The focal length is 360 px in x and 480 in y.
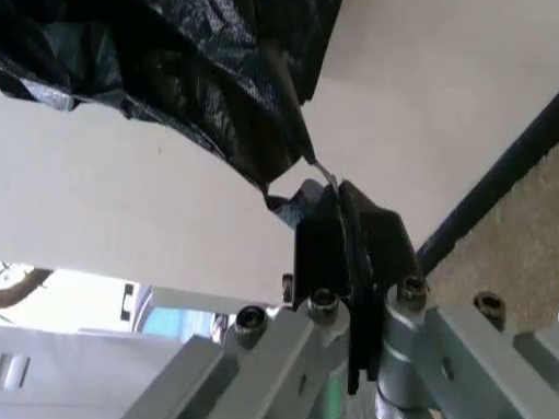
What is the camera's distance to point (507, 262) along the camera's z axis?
0.50m

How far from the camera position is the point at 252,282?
0.66 m

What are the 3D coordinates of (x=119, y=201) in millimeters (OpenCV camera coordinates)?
(-221, -8, 512)

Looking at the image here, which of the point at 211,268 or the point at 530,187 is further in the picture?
the point at 211,268

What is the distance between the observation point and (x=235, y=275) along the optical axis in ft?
2.11

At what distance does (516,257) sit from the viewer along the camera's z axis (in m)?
0.49

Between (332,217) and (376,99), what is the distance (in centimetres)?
30.2

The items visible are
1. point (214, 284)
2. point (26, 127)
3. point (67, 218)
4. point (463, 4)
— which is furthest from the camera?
point (214, 284)

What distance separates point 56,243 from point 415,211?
55.4 cm

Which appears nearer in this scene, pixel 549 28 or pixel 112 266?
pixel 549 28

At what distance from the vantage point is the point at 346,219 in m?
0.13

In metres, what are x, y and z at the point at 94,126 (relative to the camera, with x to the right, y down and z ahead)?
(-0.213, -0.072, 0.425)

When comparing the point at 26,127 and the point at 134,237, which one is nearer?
the point at 26,127

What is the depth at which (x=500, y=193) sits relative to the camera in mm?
510

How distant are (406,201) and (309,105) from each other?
0.20 metres

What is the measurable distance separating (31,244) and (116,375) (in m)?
0.67

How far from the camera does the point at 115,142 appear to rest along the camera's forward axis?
441mm

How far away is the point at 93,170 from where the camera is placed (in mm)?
470

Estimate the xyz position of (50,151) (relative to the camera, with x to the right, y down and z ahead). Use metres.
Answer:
(-0.276, -0.053, 0.449)

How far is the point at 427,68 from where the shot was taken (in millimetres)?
372

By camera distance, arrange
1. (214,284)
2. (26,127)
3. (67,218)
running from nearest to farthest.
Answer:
(26,127), (67,218), (214,284)

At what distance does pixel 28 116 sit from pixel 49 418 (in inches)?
35.40

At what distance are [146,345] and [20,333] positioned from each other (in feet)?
1.15
